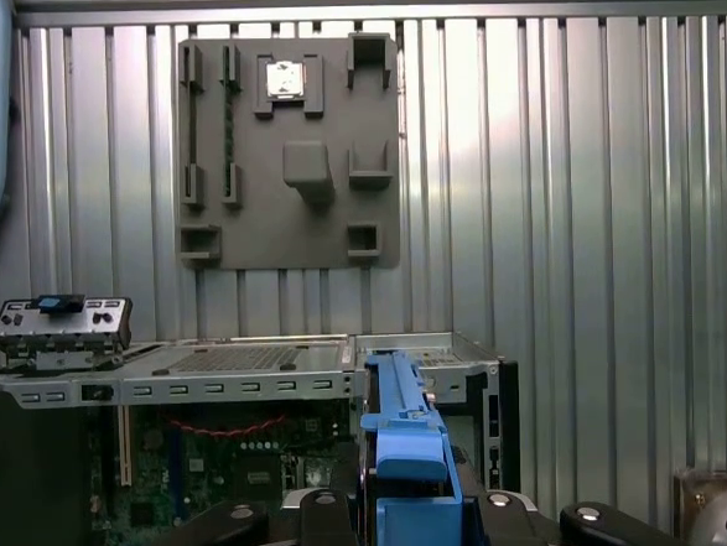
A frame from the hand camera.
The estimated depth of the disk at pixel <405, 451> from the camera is 12.3 centimetres.
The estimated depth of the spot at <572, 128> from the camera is 47.5 centimetres.
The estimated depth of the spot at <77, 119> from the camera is 47.0 centimetres.
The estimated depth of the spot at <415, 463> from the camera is 12.0 centimetres.
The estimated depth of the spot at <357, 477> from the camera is 12.5 centimetres.
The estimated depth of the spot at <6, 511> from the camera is 32.5 centimetres.
